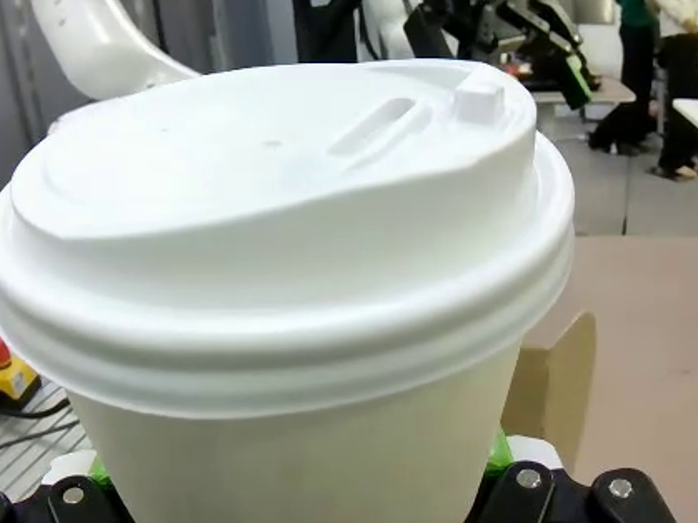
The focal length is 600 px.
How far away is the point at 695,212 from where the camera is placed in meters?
3.260

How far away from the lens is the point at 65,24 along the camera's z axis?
25.49 inches

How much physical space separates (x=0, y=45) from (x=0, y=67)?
142mm

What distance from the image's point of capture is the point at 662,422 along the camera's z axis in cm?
43.8

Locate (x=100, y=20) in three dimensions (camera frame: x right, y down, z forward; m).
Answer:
(-0.295, -0.292, 0.652)

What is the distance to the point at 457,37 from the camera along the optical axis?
16.17 inches

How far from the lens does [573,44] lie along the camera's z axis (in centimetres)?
45.8

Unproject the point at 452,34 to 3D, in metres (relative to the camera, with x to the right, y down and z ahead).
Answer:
(0.077, -0.161, 0.412)

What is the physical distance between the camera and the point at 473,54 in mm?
403

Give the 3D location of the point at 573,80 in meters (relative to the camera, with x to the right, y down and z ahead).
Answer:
(0.180, -0.140, 0.445)

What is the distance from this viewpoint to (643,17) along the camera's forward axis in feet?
12.742

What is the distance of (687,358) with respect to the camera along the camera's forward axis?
50.9cm

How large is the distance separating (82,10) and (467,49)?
49.5 centimetres

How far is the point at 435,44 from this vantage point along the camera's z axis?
40.2cm
